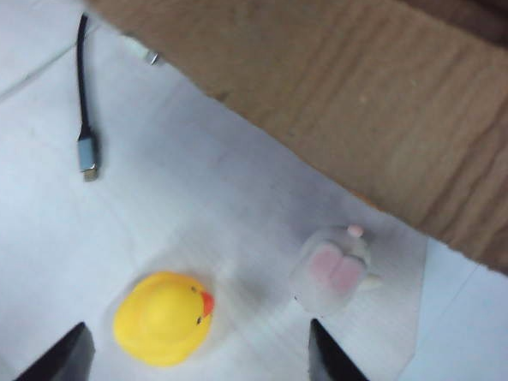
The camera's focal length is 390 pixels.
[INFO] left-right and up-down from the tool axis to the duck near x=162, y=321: 2.8 cm left; 7.1 cm down
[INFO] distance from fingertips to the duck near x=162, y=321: 9.5 cm
